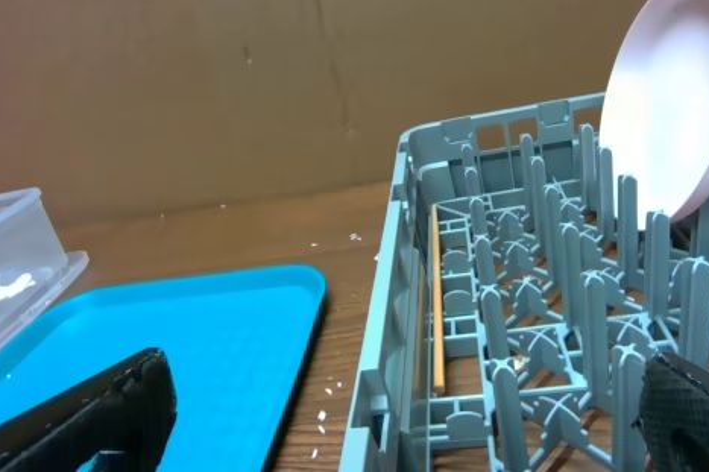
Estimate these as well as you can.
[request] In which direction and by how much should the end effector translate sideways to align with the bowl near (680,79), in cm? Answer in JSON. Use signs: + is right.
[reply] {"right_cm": 20.5}
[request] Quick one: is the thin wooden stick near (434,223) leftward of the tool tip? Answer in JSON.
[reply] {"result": false}
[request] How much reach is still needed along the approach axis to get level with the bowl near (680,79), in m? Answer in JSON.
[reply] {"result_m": 0.301}
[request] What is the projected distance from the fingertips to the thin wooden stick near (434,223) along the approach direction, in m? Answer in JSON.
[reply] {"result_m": 0.355}
